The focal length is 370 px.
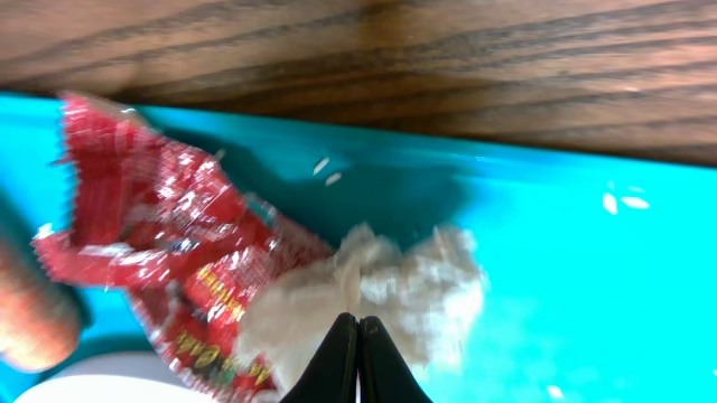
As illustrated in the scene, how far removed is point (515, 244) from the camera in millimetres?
129

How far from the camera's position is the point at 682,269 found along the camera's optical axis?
0.13 metres

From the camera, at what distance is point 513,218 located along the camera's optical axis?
124 mm

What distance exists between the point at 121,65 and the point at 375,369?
0.12 metres

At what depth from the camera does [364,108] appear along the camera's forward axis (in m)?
0.12

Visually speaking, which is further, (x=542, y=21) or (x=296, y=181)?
(x=296, y=181)

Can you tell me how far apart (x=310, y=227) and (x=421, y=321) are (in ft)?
0.17

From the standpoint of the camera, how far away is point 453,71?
0.11m

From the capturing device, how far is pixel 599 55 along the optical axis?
0.10 meters

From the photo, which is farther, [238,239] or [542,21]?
[238,239]

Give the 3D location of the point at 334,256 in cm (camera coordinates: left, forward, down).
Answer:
(0.8, 12.0, 1.8)

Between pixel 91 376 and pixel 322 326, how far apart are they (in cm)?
12.3

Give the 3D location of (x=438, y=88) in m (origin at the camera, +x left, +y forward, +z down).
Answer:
(-0.024, 0.109, -0.034)

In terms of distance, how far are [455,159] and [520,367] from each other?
0.342 ft

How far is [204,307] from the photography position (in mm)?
126

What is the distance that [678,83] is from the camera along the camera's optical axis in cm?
10.1

